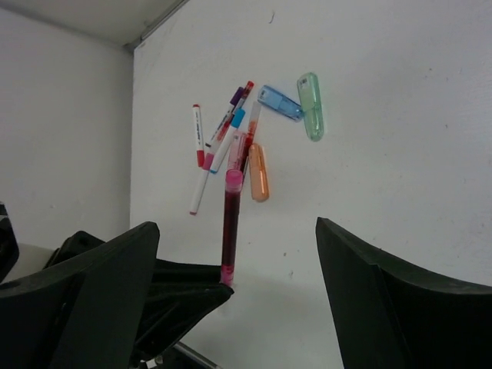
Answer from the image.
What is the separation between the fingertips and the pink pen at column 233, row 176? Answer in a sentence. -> The pink pen at column 233, row 176 lies roughly 1.2 in from the fingertips.
